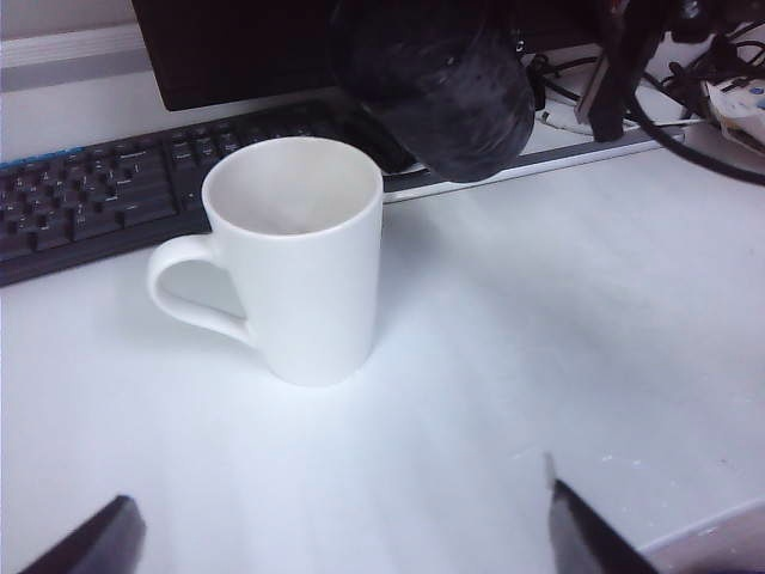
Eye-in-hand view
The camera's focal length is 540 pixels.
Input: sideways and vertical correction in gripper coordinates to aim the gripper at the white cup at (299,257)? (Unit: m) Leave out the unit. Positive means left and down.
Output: (+0.034, +0.026)
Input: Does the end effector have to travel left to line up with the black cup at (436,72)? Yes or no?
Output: No
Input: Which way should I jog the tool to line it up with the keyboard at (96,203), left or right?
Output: left
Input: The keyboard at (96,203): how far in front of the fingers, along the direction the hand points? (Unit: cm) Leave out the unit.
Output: 32.1
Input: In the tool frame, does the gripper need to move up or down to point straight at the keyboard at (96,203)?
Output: down
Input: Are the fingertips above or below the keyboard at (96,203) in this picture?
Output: Below
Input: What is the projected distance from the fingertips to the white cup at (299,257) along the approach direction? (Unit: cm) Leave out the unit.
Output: 15.3
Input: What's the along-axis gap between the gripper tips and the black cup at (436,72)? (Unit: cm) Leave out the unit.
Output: 18.0
